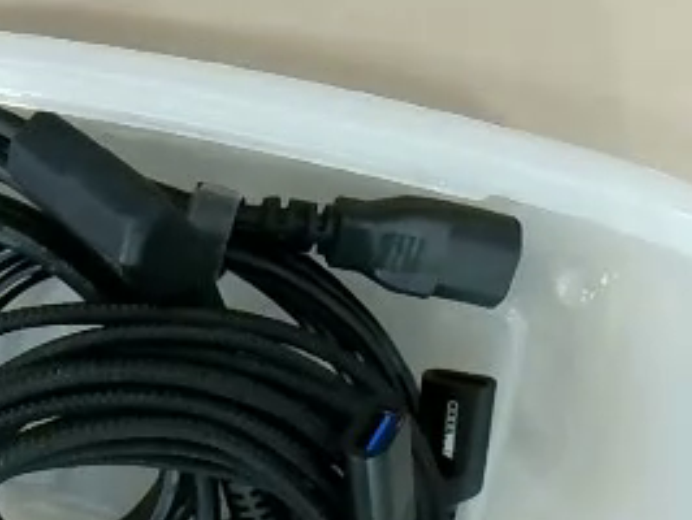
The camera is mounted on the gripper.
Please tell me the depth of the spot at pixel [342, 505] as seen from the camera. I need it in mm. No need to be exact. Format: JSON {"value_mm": 189}
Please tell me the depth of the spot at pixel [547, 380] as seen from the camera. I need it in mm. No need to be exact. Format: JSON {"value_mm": 258}
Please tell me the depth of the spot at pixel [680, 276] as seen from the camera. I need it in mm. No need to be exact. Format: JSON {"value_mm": 251}
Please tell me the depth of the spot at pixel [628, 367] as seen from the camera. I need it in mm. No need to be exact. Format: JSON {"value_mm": 258}
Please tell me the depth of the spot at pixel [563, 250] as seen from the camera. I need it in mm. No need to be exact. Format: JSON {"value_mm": 249}
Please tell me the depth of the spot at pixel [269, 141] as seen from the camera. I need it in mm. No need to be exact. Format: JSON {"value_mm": 144}
